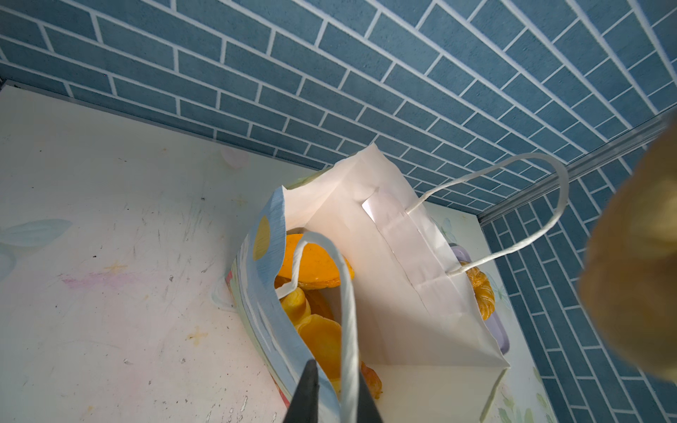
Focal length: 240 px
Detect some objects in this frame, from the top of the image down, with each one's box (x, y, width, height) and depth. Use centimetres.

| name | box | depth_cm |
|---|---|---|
| orange toy food | [460, 262, 35, 58] | 59.8 |
| yellow toy food | [361, 362, 21, 37] | 22.6 |

